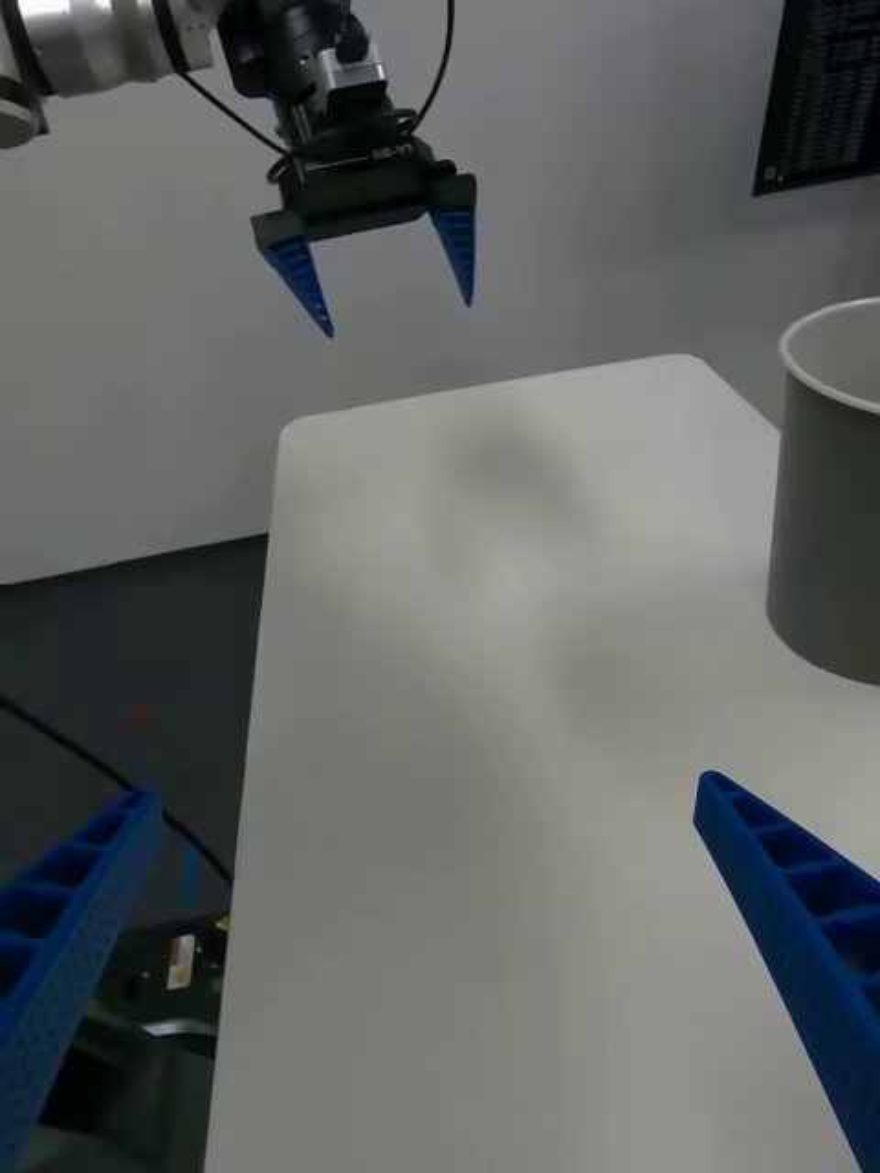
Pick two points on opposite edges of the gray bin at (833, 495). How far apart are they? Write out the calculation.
True size ≈ 26.6 cm
Opposite edges: (823, 310), (823, 668)
Size in the image = 668 − 310 = 358 px
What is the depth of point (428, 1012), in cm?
40.2
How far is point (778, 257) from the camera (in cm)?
187.8
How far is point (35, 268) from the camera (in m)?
1.63
